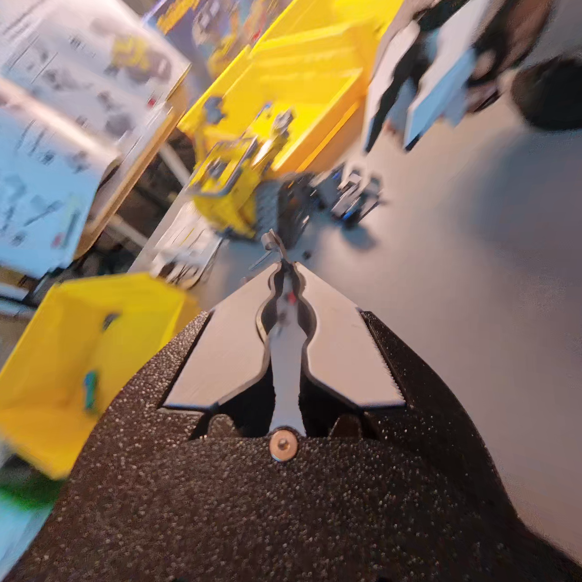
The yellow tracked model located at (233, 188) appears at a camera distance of 284 millimeters.
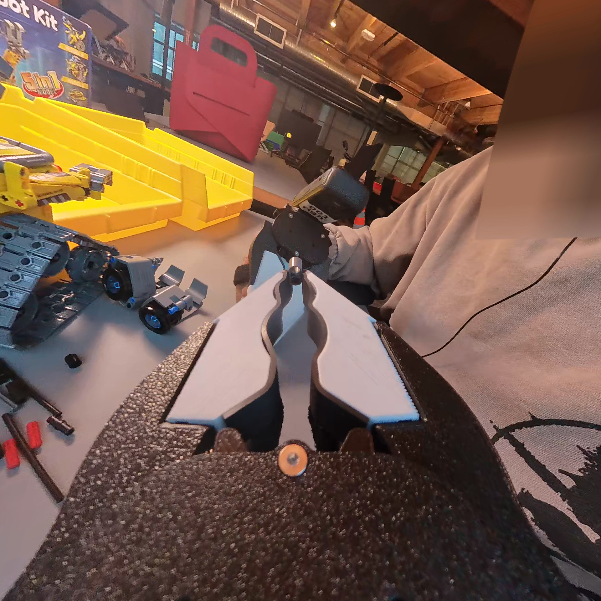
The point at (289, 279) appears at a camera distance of 131 millimeters.
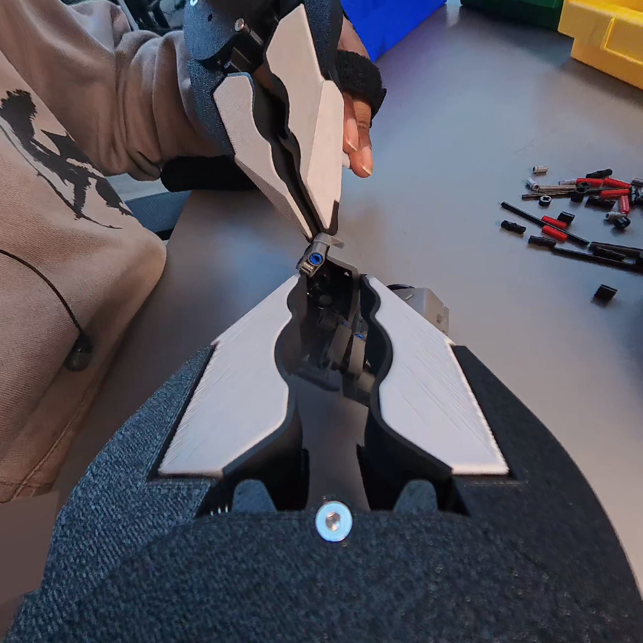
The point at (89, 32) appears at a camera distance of 277 millimeters.
